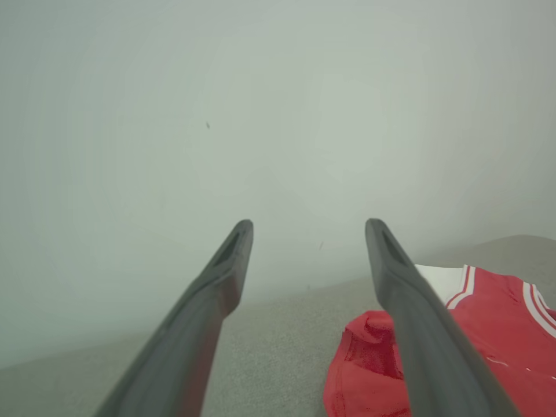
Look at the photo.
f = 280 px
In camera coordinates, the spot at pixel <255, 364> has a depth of 29.3cm.
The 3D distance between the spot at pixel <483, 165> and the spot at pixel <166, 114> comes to 69.2cm.
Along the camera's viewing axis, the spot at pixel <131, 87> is 41.9cm out.
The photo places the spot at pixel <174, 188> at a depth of 46.6cm.
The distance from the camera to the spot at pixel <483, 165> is 63.2cm.
